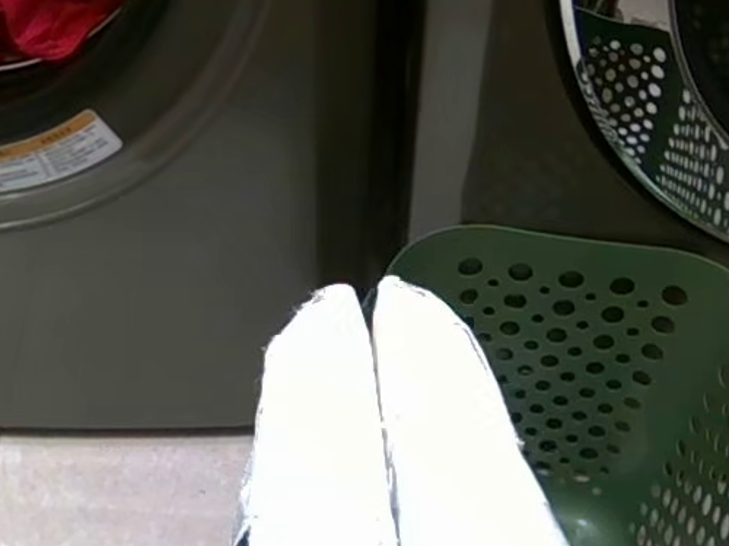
> In this picture, how far from the camera is the spot at pixel (454, 21), in centimetres?
65.1 cm
> Depth reading at the spot at pixel (270, 310), in centimetres?
84.7 cm
> In this picture, how far from the camera is the spot at pixel (226, 256), in centimetres?
80.3 cm
> How far does the camera sit from the spot at pixel (178, 80), in centimetres?
71.1 cm
> Need depth of the spot at pixel (637, 165) from the camera. Give it in centimetres.
68.7 cm
> Is the spot at pixel (86, 12) in excess of 100 cm from the lens? (yes/no)
no
> Say the depth of the spot at pixel (108, 77). Give it in centimetres.
72.5 cm
